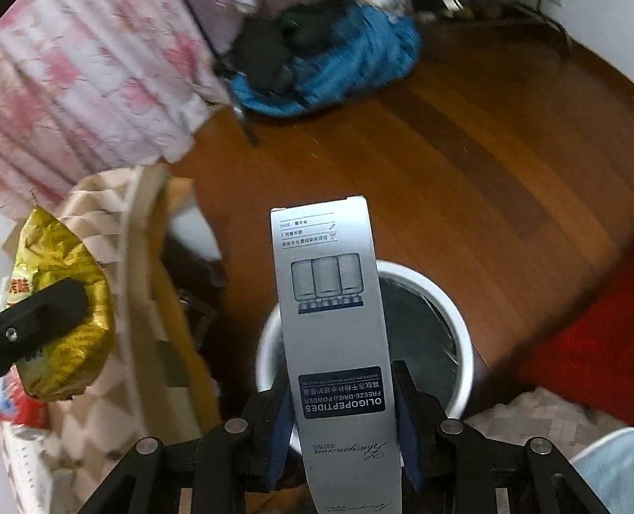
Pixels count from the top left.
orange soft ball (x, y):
Not in frame
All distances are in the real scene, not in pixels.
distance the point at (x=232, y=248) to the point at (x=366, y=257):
73cm
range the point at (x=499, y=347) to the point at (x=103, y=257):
70cm
